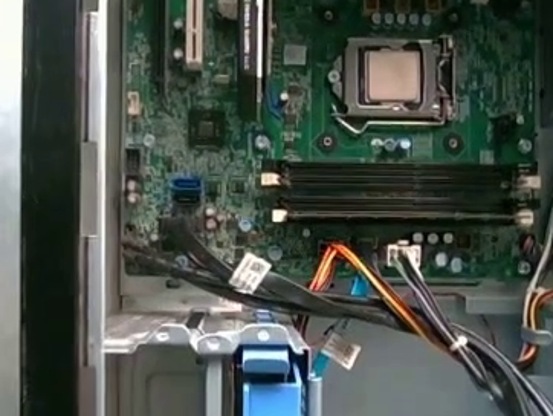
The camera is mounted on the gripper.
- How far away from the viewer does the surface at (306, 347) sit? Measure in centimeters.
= 22.7
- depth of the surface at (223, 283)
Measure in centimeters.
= 29.2
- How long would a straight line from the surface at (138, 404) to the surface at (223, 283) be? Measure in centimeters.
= 12.1
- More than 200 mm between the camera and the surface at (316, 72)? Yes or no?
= Yes.
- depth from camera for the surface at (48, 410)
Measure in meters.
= 0.190
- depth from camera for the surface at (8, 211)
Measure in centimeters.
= 36.3
